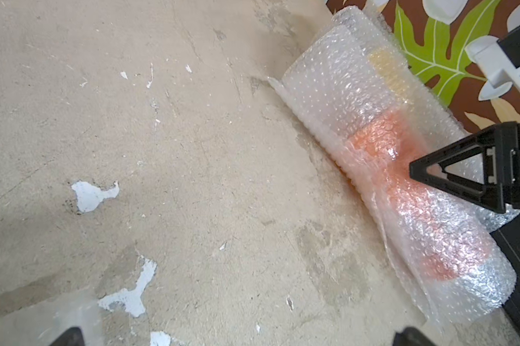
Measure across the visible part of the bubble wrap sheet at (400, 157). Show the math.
Actual size ~ 30.7 cm
Edges: (321, 36), (498, 306)
Size in pixels = sqrt((498 - 321)**2 + (306 - 36)**2) = 323 px
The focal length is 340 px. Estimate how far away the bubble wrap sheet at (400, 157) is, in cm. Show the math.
Distance = focal length * actual size / size in pixels = 340 * 30.7 / 323 = 32.3 cm
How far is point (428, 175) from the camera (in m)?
0.313
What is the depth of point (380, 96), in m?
0.351
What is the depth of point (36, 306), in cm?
17.7
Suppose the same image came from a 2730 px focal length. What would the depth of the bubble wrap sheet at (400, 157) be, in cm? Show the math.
Distance = focal length * actual size / size in pixels = 2730 * 30.7 / 323 = 259.5 cm
